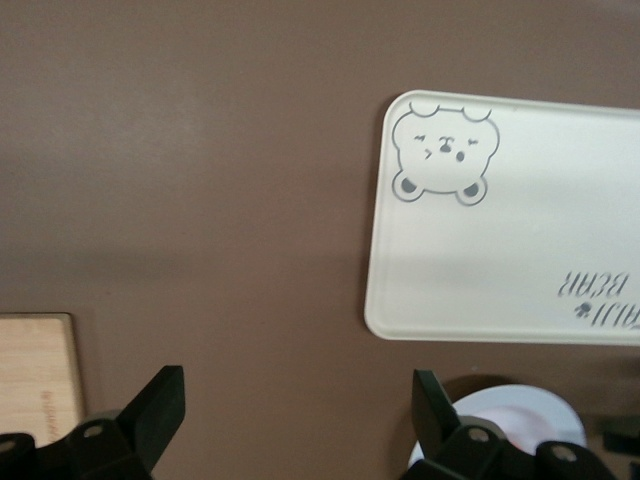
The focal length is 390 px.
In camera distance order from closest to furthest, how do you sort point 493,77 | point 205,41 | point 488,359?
point 205,41 → point 493,77 → point 488,359

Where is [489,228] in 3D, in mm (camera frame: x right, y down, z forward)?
(185, -18, 431)

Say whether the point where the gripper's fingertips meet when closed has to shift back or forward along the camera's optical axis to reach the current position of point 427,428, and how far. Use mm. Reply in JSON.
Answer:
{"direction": "back", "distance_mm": 37}

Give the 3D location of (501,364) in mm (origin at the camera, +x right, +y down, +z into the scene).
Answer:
(219, 148, 473)

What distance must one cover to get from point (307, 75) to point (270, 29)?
0.178 feet

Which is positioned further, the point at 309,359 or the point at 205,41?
the point at 309,359

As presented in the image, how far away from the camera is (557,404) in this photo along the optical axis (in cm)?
45.6

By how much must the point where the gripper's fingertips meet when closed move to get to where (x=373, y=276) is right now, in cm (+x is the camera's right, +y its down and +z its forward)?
(6.6, -2.7, 26.7)

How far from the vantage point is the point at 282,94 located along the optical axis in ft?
1.262

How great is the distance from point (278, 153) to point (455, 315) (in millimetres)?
271

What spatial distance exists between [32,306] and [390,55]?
456 mm

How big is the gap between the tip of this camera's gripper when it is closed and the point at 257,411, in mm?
332

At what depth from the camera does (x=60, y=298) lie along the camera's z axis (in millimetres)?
410

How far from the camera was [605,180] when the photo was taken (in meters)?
0.431

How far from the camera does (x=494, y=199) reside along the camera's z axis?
1.390ft

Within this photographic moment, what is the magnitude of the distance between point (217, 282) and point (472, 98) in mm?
331

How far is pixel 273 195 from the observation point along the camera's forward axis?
1.332 feet

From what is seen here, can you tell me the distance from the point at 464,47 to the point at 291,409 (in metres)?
0.442

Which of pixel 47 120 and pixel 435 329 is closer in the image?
pixel 47 120

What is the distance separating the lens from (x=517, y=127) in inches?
16.09

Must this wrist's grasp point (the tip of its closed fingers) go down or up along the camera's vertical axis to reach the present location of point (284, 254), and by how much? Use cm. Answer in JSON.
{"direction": "up", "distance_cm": 5.1}

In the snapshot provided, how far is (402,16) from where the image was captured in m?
0.378

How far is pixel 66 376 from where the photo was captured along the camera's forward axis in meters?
0.414

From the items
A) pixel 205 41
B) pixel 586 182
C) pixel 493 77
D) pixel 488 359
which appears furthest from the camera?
pixel 488 359

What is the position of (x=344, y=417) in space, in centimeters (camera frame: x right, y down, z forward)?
(2.6, 21.1, 47.0)

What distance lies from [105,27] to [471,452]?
1.435 feet

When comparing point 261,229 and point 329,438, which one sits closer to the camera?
point 261,229
